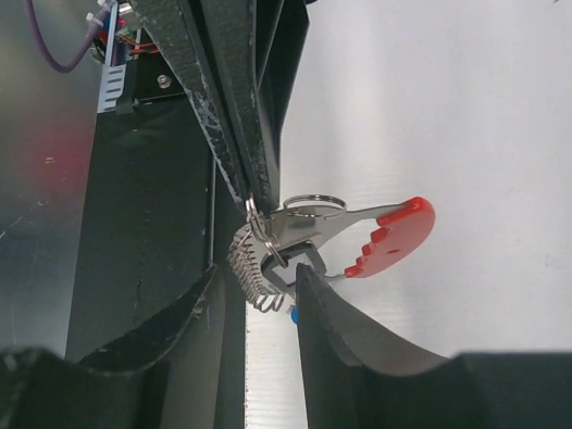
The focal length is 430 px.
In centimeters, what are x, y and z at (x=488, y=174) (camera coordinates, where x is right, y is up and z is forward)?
(15.8, 3.1, 34.0)

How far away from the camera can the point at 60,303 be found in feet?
1.24

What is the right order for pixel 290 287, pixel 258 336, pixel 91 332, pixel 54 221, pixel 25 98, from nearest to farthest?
1. pixel 290 287
2. pixel 258 336
3. pixel 91 332
4. pixel 54 221
5. pixel 25 98

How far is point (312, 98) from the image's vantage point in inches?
15.46

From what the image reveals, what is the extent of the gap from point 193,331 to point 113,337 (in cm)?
30.7

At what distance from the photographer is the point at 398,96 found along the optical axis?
376 mm

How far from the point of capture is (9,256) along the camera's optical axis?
404 mm

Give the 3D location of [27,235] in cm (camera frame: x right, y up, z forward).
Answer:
(-25.8, -2.1, 40.8)

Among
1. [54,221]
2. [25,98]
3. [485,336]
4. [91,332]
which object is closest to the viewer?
[485,336]

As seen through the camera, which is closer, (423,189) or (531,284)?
(531,284)

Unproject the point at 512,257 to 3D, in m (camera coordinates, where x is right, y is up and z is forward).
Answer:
(0.166, -0.032, 0.317)

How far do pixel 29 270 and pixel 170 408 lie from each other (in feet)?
1.31

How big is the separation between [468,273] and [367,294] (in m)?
0.08

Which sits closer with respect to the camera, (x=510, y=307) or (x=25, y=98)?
(x=510, y=307)

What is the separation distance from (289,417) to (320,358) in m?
0.24

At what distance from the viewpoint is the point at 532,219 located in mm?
323

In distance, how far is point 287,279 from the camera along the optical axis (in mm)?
158

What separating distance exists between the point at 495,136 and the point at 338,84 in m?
0.14

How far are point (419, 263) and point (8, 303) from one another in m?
0.38

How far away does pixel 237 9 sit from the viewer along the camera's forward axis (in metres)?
0.11

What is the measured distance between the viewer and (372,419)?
53 millimetres

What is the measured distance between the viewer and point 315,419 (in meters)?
0.11
